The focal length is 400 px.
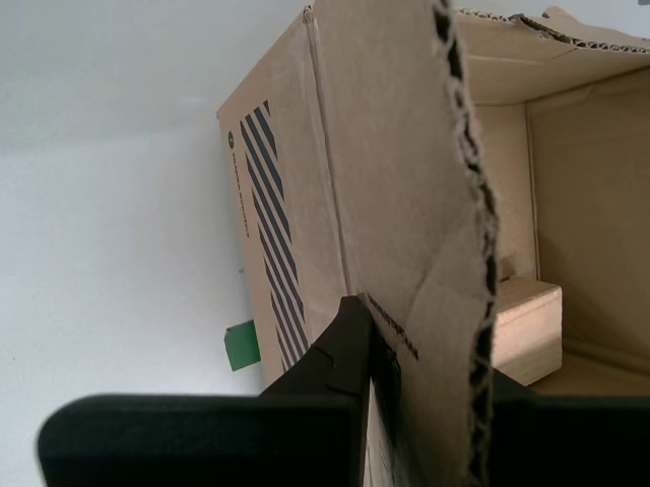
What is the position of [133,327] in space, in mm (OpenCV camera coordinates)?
(-111, 43, 221)

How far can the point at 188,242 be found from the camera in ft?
0.746

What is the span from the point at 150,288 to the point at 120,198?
0.168ft

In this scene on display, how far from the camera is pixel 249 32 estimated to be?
0.222m

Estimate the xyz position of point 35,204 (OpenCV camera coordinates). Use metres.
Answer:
(-0.142, -0.021, 0.189)

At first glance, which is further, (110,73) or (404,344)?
(110,73)

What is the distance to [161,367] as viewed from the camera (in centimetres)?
23.2

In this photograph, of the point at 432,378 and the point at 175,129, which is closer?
the point at 432,378

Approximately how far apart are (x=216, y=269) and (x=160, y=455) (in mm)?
208

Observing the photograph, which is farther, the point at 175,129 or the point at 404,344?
the point at 175,129

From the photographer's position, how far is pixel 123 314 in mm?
217

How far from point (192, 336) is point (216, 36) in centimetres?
16.9

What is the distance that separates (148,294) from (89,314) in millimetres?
30

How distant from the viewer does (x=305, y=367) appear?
6.6 centimetres

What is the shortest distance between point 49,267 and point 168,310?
0.062m

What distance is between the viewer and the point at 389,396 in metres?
0.087

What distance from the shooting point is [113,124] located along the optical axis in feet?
0.654

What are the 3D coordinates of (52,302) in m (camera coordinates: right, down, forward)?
(-0.142, 0.027, 0.200)

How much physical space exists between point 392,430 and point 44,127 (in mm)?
202

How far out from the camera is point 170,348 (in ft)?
0.762

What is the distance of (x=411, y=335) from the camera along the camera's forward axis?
0.073 m
